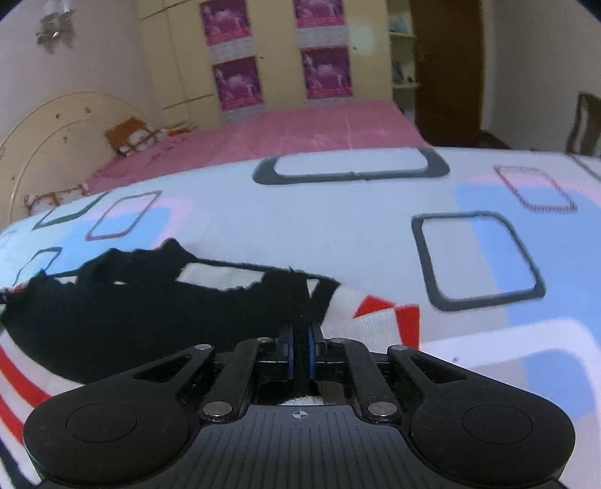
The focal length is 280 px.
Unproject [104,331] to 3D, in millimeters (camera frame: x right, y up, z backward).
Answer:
(-156, -56, -177)

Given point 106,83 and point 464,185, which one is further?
point 106,83

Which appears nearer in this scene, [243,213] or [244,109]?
[243,213]

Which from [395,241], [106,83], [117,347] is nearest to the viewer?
[117,347]

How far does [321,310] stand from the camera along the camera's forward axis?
17.5cm

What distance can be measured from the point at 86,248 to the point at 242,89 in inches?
84.99

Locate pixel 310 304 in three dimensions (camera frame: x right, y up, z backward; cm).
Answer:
(0.6, -2.8, -17.9)

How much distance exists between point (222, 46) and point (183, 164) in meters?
1.301

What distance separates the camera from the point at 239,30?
62.76 inches

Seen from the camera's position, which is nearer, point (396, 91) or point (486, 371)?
point (486, 371)

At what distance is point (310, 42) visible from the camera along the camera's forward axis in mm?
1671

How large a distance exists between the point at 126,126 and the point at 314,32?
5.070ft

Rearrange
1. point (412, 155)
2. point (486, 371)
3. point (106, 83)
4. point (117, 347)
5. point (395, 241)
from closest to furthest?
point (486, 371)
point (117, 347)
point (395, 241)
point (412, 155)
point (106, 83)

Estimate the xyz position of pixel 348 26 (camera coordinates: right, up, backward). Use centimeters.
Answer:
(36.1, 178.5, -155.6)

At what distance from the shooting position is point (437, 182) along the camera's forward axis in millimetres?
280

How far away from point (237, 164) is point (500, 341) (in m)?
0.384

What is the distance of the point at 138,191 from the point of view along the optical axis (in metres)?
0.389

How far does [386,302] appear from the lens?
0.174 m

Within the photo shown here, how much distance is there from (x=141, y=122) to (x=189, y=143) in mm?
508

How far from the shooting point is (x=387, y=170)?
0.312 m

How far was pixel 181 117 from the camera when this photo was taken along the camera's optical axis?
2075 mm

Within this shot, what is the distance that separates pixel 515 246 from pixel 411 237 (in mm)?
99

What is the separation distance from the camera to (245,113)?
2.071 metres
